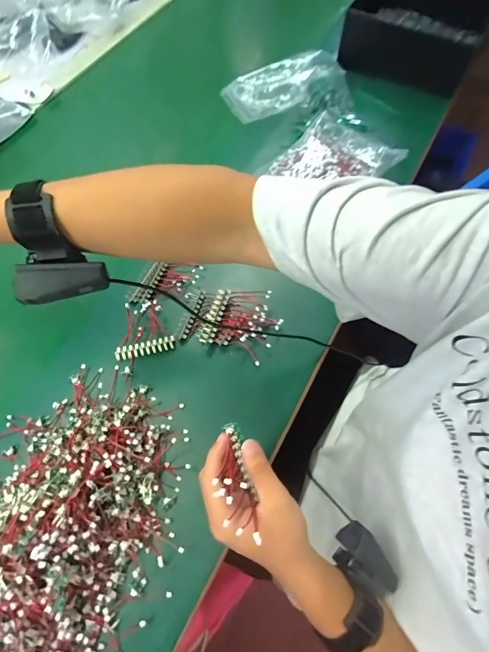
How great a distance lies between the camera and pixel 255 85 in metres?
0.699

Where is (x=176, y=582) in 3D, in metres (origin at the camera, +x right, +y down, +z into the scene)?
(-0.067, 0.253, 0.356)

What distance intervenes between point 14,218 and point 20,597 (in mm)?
311

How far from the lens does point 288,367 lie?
17.83 inches

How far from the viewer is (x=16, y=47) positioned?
744 mm

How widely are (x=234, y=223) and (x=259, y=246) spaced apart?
2.8 cm

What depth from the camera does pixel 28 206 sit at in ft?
0.893

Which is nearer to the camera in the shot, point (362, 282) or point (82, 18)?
point (362, 282)

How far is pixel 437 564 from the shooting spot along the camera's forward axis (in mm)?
280

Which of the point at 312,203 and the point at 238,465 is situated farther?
the point at 238,465

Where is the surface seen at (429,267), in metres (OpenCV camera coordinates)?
(0.120, -0.038, 0.236)

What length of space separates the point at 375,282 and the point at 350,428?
0.979ft

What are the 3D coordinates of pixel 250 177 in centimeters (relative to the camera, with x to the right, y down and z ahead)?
(0.4, -11.4, 27.9)

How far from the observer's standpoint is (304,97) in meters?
0.638

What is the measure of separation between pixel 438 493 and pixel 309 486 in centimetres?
24.1

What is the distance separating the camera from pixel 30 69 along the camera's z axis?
76.4 centimetres

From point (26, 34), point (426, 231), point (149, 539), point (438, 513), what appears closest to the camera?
point (426, 231)

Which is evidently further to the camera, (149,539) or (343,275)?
(149,539)

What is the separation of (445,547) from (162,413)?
0.298 meters

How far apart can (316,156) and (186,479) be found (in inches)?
18.38

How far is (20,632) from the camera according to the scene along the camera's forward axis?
321mm

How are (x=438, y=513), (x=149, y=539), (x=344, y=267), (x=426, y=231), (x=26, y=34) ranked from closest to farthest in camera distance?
(x=426, y=231) → (x=344, y=267) → (x=438, y=513) → (x=149, y=539) → (x=26, y=34)

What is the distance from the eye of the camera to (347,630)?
303mm
